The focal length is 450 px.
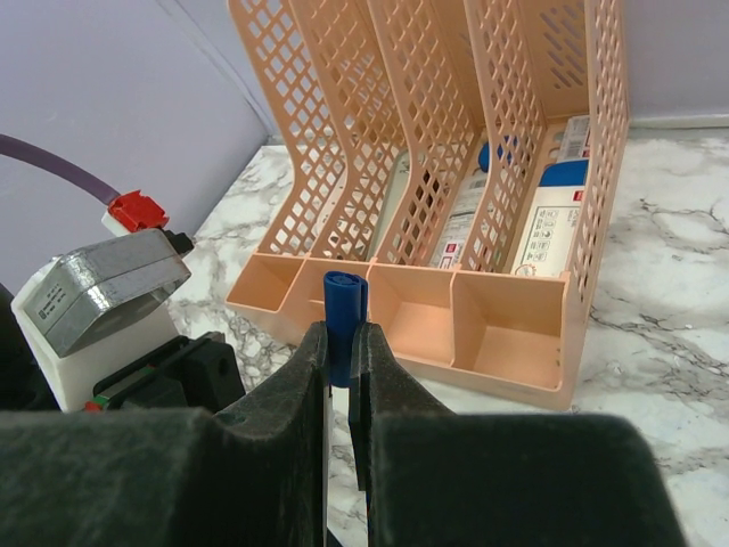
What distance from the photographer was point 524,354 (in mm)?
373

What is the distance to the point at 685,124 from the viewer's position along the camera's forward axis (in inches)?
16.92

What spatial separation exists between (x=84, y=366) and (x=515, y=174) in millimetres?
390

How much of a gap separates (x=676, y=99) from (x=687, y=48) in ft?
0.17

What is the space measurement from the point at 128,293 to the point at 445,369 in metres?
0.27

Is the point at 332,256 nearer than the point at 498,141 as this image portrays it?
No

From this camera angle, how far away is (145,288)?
0.15 meters

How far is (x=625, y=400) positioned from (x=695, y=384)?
4.5 centimetres

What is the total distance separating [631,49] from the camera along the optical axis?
0.41 m

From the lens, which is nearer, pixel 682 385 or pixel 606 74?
pixel 682 385

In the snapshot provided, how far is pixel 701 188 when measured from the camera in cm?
38.5

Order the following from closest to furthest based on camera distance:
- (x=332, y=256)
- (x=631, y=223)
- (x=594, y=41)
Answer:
(x=594, y=41) < (x=631, y=223) < (x=332, y=256)

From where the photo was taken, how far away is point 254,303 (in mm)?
491

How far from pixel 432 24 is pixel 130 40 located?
494mm

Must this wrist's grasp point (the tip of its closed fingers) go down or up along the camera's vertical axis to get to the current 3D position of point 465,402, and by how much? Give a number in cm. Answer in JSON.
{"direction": "down", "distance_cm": 8.9}

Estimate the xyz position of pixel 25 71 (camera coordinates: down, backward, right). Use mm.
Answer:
(-269, -584, -449)

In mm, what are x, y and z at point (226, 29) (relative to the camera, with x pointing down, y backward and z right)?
(-385, -693, -219)

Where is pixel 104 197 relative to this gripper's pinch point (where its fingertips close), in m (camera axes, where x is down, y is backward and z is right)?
(-0.051, -0.037, -0.103)

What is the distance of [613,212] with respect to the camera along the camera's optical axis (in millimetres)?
411

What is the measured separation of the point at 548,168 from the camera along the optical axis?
0.45m

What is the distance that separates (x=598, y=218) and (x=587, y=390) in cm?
14.7

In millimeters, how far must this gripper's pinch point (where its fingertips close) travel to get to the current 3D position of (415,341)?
262

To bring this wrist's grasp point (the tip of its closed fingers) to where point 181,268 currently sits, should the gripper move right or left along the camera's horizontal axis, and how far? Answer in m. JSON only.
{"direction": "left", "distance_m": 0.064}

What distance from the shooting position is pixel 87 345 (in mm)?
167

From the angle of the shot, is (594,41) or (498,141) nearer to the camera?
(594,41)

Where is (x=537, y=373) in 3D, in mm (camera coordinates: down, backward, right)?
(79, -360, 137)

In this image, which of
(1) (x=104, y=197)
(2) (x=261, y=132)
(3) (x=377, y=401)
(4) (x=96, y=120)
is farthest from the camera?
(2) (x=261, y=132)
